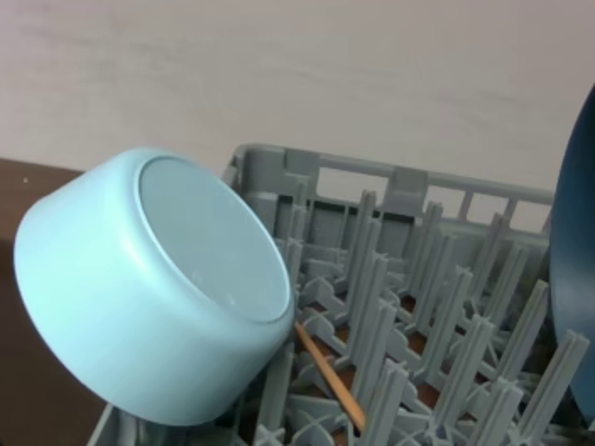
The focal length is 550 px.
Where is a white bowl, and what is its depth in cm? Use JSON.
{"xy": [159, 288], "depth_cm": 17.9}
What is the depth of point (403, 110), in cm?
55.5
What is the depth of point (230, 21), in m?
0.526
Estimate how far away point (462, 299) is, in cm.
34.5
